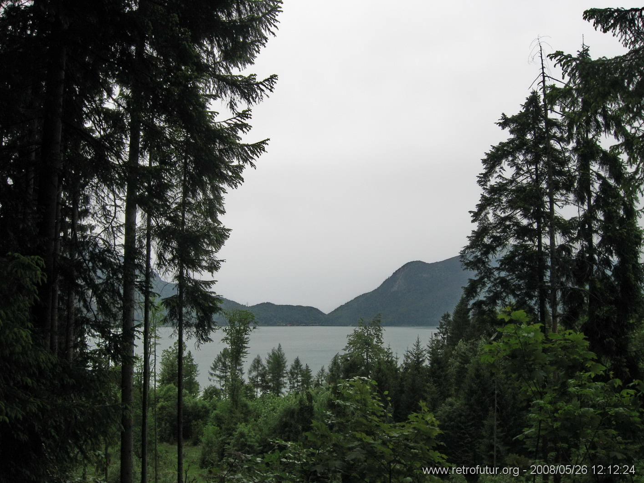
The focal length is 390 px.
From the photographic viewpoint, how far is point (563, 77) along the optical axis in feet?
15.6

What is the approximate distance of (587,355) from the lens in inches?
110

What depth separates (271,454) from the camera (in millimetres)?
3734

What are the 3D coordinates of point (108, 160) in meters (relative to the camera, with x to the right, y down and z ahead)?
(-2.70, -1.03, 4.94)

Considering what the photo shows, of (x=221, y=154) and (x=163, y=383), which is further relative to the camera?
(x=163, y=383)

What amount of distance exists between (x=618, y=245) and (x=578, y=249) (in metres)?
1.01

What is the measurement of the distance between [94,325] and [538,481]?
413 inches

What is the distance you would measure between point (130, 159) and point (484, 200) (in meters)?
9.50

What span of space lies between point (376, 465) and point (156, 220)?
14.4 ft

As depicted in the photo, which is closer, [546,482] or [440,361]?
[546,482]

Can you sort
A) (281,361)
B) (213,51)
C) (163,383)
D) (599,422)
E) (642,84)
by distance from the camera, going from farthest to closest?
(281,361)
(163,383)
(213,51)
(642,84)
(599,422)

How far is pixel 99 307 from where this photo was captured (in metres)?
5.15

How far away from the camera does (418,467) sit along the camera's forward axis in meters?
2.92

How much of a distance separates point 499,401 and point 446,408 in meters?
2.62

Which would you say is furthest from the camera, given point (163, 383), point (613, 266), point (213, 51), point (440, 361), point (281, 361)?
point (281, 361)

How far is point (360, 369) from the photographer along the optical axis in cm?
2686

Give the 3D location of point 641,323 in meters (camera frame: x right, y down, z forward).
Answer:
(8.73, 2.23, 10.67)

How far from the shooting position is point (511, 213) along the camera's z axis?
35.7 ft

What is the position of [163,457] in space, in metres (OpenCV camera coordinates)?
(-7.58, 10.37, 18.77)

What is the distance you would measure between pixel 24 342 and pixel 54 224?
5.80 feet

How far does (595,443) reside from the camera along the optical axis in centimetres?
294

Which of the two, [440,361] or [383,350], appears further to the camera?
[383,350]

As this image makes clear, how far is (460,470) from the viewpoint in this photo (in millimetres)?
4230
